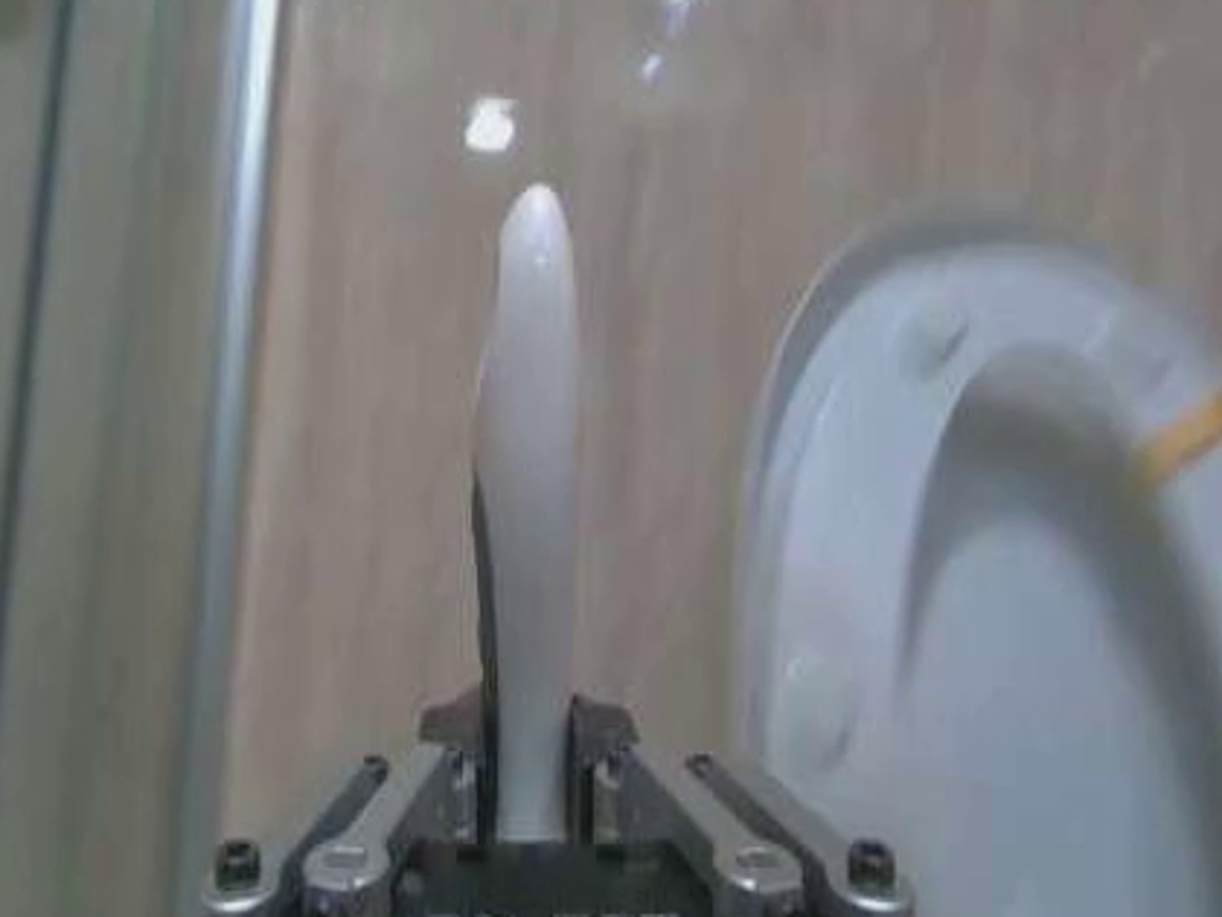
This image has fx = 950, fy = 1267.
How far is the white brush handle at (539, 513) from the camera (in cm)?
17.4
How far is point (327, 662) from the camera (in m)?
0.930
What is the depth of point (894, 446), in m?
0.600
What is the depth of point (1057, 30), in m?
0.977
